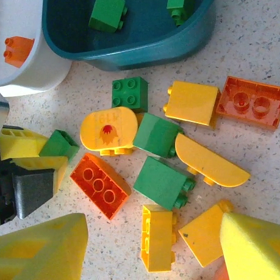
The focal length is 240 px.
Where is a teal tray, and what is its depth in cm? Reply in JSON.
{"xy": [136, 51], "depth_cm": 19.1}
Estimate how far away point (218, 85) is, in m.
0.22
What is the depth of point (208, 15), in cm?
17.6
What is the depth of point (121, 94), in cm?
23.6
